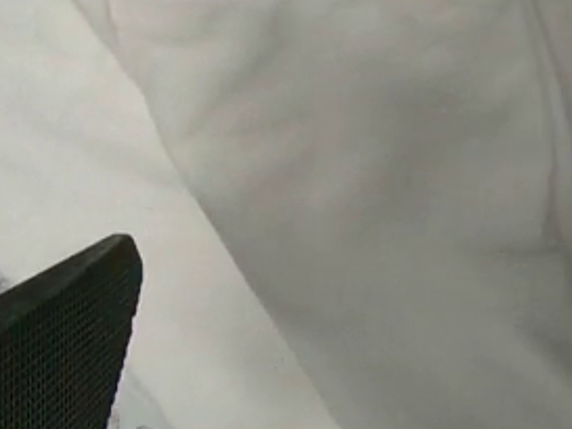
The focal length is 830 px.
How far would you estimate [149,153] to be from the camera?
0.213 metres

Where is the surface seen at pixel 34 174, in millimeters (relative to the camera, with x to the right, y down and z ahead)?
(-71, -12, 243)

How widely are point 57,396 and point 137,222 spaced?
11.1cm

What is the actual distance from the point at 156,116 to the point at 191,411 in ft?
0.283

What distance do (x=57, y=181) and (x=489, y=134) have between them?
0.132 meters

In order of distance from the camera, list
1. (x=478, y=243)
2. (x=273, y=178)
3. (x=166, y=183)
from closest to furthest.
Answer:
(x=478, y=243), (x=273, y=178), (x=166, y=183)

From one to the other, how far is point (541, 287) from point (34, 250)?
6.28 inches

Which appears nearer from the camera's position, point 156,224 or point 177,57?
point 177,57

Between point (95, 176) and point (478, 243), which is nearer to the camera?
point (478, 243)

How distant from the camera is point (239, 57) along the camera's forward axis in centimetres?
17.8

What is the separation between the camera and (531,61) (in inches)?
5.71

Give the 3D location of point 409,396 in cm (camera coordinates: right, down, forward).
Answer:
(2.7, 3.9, 18.1)

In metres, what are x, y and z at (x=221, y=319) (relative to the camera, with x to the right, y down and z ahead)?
(-0.016, 0.027, 0.220)

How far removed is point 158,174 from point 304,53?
0.205 feet

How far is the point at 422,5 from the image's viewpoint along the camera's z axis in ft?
0.500

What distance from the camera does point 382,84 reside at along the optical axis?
162 millimetres

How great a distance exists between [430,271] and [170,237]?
7.9 centimetres

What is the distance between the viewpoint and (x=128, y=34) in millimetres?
193

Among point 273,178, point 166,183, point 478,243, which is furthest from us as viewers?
point 166,183

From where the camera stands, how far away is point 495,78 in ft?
0.490

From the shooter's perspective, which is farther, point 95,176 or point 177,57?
point 95,176

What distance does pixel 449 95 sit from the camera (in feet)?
0.509

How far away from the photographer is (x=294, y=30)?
0.554ft
